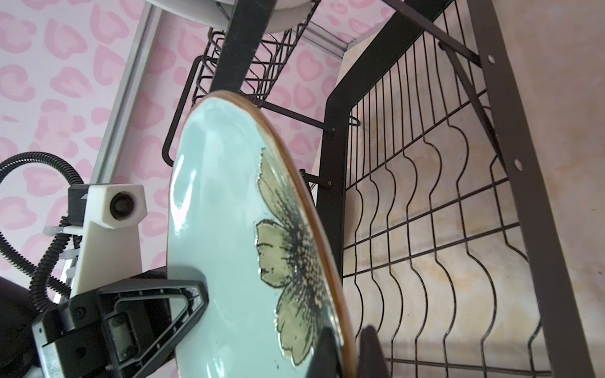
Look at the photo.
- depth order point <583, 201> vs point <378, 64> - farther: point <378, 64>
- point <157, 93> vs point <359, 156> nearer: point <359, 156>
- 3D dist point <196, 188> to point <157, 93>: 546mm
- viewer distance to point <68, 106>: 624mm
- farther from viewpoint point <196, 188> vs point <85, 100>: point <85, 100>
